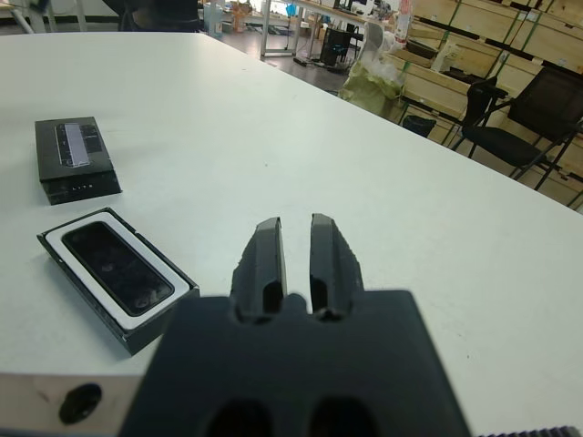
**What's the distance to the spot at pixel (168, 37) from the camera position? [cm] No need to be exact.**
Relative to the camera, the spot at pixel (168, 37) sits at a depth of 75 cm.

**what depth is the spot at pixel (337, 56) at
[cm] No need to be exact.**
The distance from the camera to the spot at pixel (337, 56) is 395 cm.

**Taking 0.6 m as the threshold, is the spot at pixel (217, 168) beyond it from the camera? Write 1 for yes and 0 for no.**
0

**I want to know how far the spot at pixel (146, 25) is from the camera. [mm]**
Along the camera's viewing axis, the spot at pixel (146, 25) is 1809 mm out.

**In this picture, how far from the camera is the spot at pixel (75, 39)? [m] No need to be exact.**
The depth of the spot at pixel (75, 39) is 0.58 m.

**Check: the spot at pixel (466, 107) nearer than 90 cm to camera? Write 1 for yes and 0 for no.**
0

